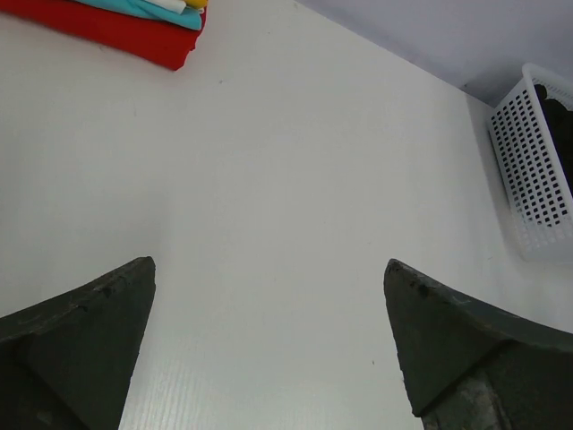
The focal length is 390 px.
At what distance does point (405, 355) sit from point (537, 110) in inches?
24.55

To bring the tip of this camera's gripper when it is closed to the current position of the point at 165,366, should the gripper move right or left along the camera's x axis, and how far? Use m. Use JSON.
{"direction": "left", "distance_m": 0.093}

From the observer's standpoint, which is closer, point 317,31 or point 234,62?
point 234,62

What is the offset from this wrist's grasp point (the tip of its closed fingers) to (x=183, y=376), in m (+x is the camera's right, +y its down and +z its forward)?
(-0.079, 0.116, 0.169)

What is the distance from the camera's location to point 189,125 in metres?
0.411

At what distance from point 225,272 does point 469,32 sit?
1.833 ft

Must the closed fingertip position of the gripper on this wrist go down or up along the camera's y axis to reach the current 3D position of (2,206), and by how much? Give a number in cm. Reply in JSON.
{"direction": "up", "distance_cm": 2.7}

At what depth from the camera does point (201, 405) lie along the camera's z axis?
1.041ft

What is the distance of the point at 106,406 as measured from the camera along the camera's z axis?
105mm

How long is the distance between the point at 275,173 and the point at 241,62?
0.506 feet

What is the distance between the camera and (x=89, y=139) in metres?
0.353

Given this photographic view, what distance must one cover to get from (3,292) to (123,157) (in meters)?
0.152

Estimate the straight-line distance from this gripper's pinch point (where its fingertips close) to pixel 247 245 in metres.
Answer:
0.246

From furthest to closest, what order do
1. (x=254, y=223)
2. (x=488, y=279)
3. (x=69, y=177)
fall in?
(x=488, y=279) → (x=254, y=223) → (x=69, y=177)

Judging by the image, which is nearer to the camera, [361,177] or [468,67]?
[361,177]

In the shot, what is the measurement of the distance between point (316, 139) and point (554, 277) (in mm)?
474

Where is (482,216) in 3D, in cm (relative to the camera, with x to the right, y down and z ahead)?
(30.4, 0.2, 60.8)

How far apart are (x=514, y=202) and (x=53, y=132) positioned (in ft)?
2.147

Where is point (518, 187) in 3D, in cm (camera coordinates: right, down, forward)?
(37.2, -4.4, 62.9)

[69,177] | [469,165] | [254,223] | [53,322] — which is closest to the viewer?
[53,322]

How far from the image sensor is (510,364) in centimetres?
7.1

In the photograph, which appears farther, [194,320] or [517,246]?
[517,246]

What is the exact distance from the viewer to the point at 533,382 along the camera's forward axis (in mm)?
64

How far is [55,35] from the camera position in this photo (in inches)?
14.73

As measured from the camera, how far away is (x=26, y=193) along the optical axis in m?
0.310

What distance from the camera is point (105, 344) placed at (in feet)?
0.338

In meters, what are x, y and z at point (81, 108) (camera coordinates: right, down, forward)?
(-0.197, -0.102, 0.359)
